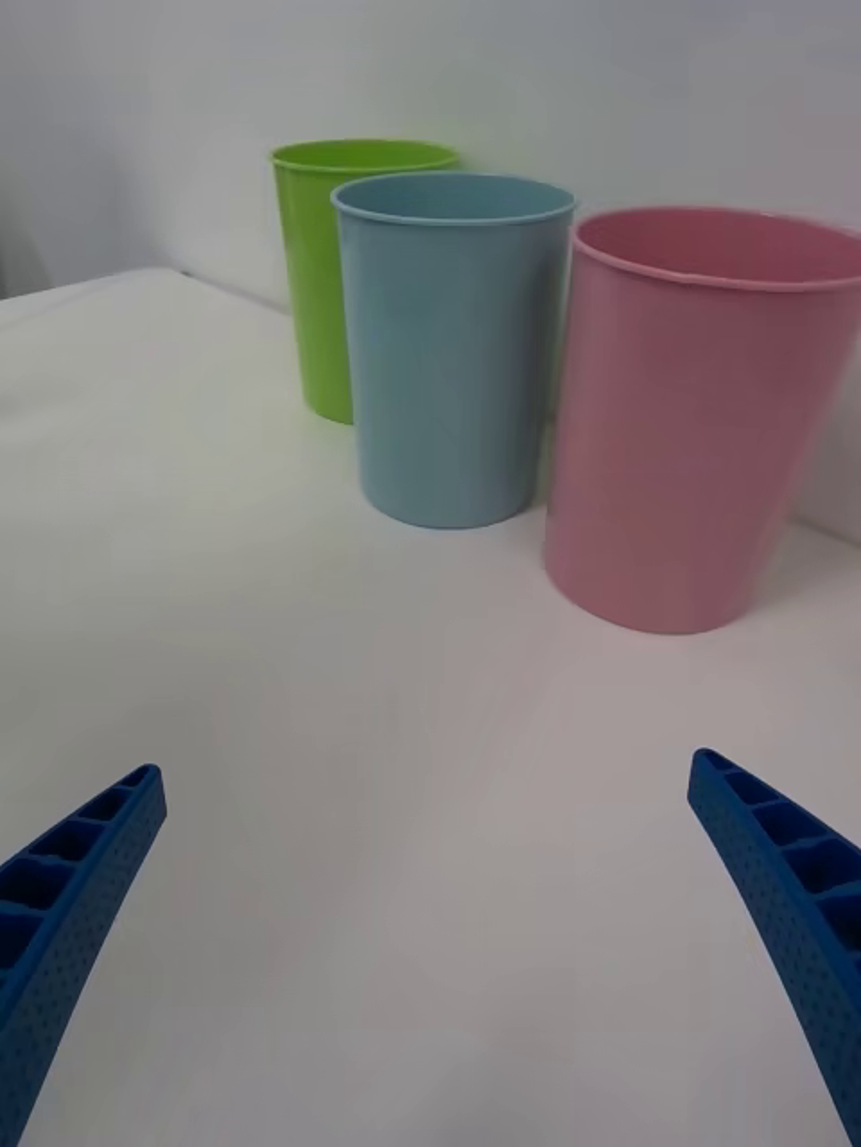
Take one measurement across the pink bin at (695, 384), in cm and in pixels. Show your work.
Physical size ≈ 26.3 cm
Edges: (683, 631), (724, 209)
Apparent size = √((724 - 683)² + (631 - 209)²) = 424 px
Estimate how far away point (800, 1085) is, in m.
0.263
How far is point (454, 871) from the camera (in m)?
0.329
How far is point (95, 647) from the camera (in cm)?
44.3
